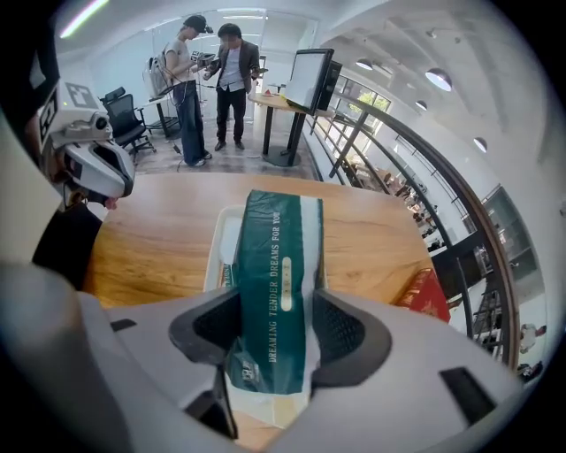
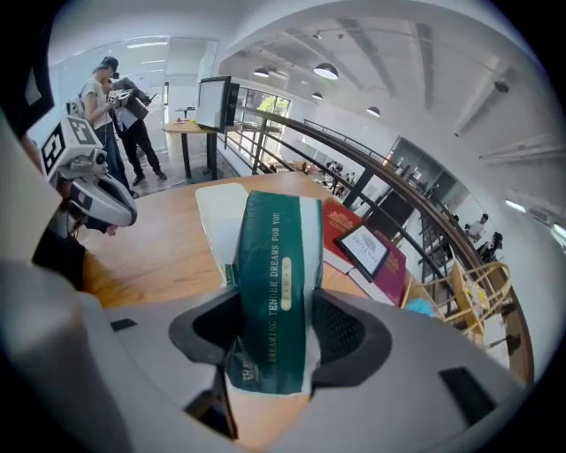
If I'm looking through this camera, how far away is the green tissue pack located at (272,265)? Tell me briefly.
Looks like 10.0 centimeters.
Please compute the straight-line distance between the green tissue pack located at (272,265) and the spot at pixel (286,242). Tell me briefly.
Best guess: 2.1 centimeters.
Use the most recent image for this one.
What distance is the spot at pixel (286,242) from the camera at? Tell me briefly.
The depth is 10.6 centimeters.
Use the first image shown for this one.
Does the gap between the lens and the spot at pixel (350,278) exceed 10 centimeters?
Yes
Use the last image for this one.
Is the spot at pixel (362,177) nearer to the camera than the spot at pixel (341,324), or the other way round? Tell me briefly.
It looks like the spot at pixel (341,324) is nearer.
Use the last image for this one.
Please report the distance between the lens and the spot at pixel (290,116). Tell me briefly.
Around 520.8 centimeters.
